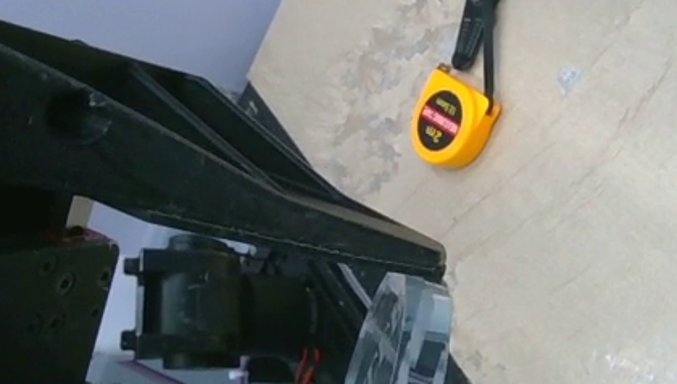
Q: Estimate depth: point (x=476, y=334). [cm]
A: 43.0 centimetres
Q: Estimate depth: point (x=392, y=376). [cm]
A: 13.4 centimetres
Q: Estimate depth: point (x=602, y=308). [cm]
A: 36.4 centimetres
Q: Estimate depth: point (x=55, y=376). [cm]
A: 17.1 centimetres
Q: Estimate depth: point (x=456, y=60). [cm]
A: 46.9 centimetres
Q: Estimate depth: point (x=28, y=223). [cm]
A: 16.1 centimetres
